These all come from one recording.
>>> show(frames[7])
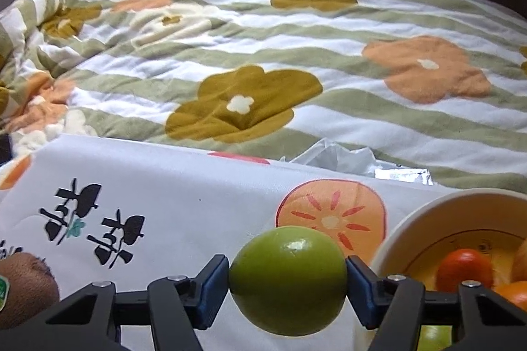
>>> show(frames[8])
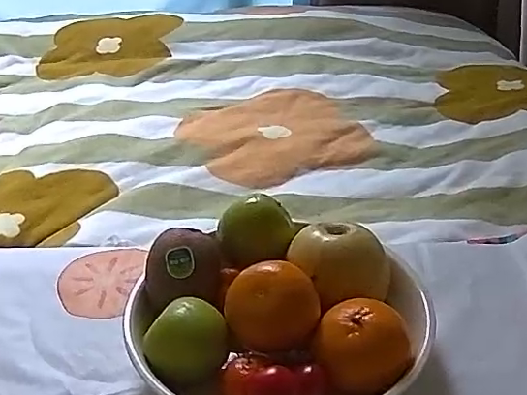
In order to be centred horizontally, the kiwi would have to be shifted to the right.
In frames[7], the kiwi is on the left.
